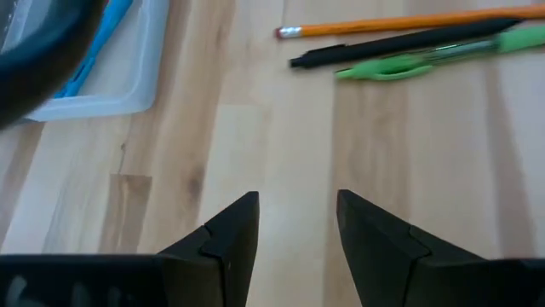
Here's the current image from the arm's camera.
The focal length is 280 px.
Question: left/right + up/down from the tool axis to the green pen located at (x=427, y=58)
Answer: 9 centimeters right, 5 centimeters up.

Question: How far in front of the end effector tip, along its axis, is the green pen located at (x=427, y=58)?
Answer: Approximately 9 centimeters.

